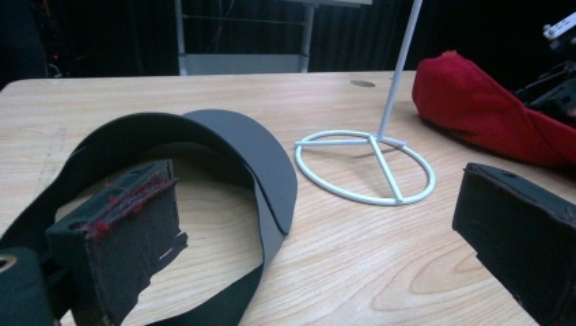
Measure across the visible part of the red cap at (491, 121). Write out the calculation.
Physical size ~ 6.6 cm
Edge pixels: (477, 145), (510, 93)
Size in pixels = sqrt((510 - 477)**2 + (145 - 93)**2) = 62 px
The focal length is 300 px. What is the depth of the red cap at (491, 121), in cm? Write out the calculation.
Depth = focal length * physical size / size in pixels = 300 * 6.6 / 62 = 31.9 cm
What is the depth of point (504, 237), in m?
0.075
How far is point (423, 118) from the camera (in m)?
0.431
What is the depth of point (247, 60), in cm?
177.9
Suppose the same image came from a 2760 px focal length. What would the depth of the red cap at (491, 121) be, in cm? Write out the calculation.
Depth = focal length * physical size / size in pixels = 2760 * 6.6 / 62 = 293.8 cm
